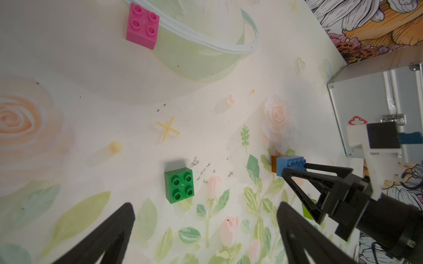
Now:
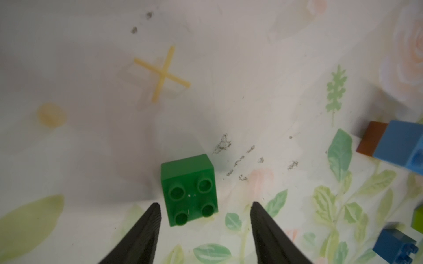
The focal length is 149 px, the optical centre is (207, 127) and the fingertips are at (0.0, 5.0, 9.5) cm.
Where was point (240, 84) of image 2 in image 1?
[202, 132]
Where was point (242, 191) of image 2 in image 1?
[205, 190]
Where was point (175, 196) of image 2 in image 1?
[175, 184]
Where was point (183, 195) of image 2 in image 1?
[179, 183]
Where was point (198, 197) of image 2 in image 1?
[185, 186]
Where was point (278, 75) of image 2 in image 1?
[218, 128]
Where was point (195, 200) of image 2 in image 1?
[184, 188]
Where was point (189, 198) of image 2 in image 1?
[181, 186]
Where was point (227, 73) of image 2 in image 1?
[196, 128]
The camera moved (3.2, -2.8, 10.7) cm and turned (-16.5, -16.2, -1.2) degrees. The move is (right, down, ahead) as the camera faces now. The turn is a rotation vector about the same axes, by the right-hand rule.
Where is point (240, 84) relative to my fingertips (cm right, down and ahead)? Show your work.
In image 1: (202, 132)
Lens distortion: small
Without the rotation = (202, 132) rotated by (16.5, 16.2, 1.2) degrees = (246, 88)
Disparity in x = 246 − 240 = 6 px, too small to triangulate
Estimated depth ≈ 10.3 cm
Right of the camera ≈ 2.3 cm
Down from the camera ≈ -2.8 cm
From the fingertips = (right, down, depth) − fingertips = (2.3, -2.8, 10.3) − (0.0, 5.0, 9.5) = (2.3, -7.8, 0.8) cm
Is that point where the fingertips would close? no
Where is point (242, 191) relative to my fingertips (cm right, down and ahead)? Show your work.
In image 1: (205, 190)
Lens distortion: small
Without the rotation = (205, 190) rotated by (16.5, 16.2, 1.2) degrees = (246, 145)
Disparity in y = 145 − 191 = -46 px
Pixels from centre = 145 − 127 = 18 px
Depth = (focal length × move down − pixels from centre × move ahead) / disparity = (149 × (-2.8) − 18 × 10.7) / (-46) = (-417.2 − 192.6) / (-46) = -609.8 / (-46) = 13.3 cm
Right of the camera ≈ 3.2 cm
Down from the camera ≈ 5.4 cm
From the fingertips = (right, down, depth) − fingertips = (3.2, 5.4, 13.3) − (0.0, 5.0, 9.5) = (3.2, 0.4, 3.8) cm
Is that point where the fingertips would close? no
